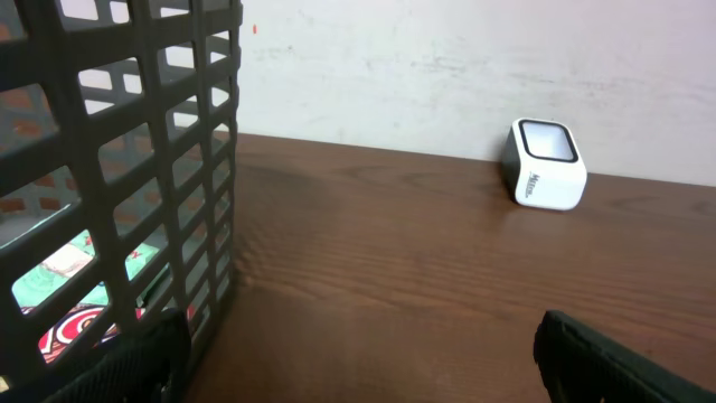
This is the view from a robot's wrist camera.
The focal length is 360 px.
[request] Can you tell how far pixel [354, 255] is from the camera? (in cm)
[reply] 36.6 centimetres
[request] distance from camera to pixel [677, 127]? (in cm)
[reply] 55.7 centimetres
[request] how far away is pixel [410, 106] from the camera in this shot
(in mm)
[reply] 563 millimetres
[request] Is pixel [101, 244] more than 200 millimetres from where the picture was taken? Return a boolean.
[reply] false
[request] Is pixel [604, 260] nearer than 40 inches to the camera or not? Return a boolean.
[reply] true
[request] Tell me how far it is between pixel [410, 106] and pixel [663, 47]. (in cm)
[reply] 35.7 centimetres
